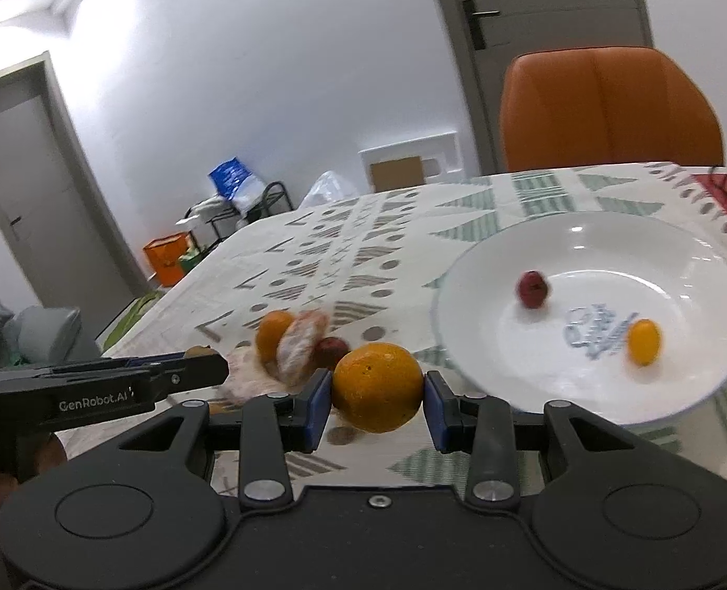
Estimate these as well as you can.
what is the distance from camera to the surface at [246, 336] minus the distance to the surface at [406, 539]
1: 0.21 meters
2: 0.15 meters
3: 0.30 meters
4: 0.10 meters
3
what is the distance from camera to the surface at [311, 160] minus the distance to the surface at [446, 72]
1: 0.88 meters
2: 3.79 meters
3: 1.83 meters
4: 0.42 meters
4
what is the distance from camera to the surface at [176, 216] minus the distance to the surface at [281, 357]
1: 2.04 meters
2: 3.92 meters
1
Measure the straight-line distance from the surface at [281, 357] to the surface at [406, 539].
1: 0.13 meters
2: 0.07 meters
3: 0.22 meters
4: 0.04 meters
3
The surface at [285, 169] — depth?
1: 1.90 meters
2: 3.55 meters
1
